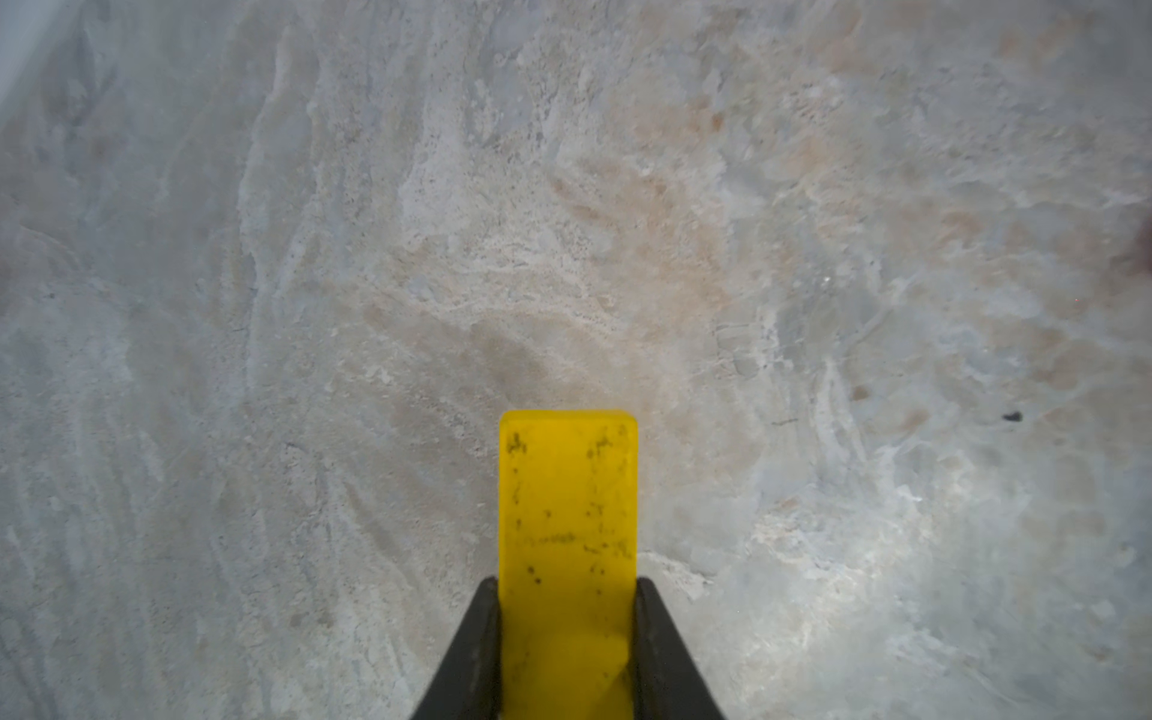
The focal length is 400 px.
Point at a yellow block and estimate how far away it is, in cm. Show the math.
Location: (566, 453)
Edges: (499, 564), (635, 566)
Span in the image = sqrt((635 - 499)**2 + (566 - 564)**2) = 136 px
Real span ~ 2.9 cm
Depth = focal length * real span / span in the image = 400 * 2.9 / 136 = 8.5 cm
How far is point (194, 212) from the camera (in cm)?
16.3
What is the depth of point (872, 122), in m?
0.126
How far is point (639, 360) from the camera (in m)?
0.139
